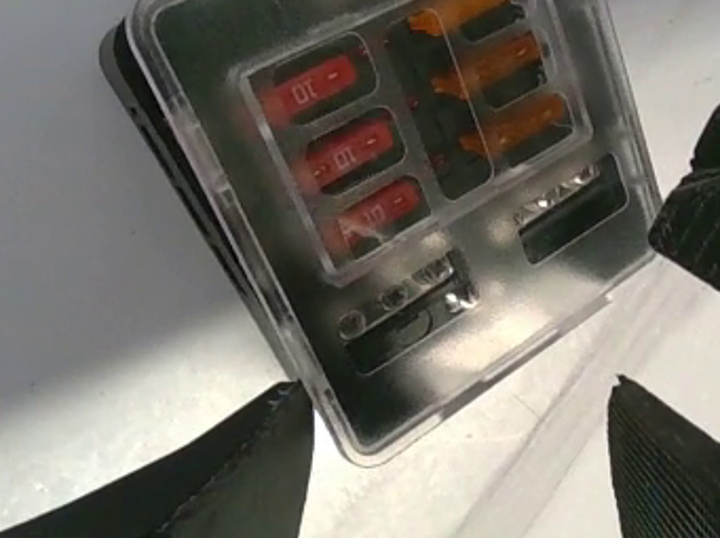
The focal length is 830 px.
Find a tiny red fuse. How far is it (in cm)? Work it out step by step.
Pixel: (387, 207)
Edge pixels: (329, 244), (419, 190)
Size in pixels = √((419 − 329)² + (244 − 190)²) = 105 px
Physical size ≈ 1.9 cm
Distance from the camera = focal length × physical size / size in pixels = 830 × 1.9 / 105 = 15.0 cm
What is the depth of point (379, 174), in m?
0.147
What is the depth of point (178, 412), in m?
0.174
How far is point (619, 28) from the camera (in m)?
0.204
